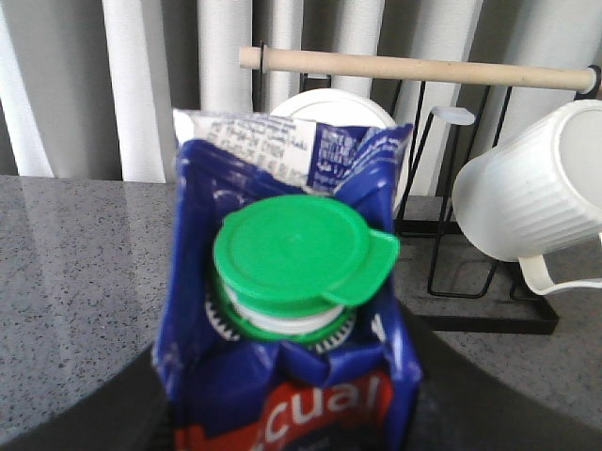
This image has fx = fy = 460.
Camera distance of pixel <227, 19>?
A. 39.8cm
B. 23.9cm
A
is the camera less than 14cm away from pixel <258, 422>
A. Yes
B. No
A
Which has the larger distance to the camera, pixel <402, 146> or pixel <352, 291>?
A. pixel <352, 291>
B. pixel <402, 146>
B
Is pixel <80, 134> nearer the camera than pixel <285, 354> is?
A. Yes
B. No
B
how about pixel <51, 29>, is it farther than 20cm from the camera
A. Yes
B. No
A
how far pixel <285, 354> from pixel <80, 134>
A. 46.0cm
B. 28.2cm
A
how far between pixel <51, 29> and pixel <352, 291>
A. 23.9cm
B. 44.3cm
B
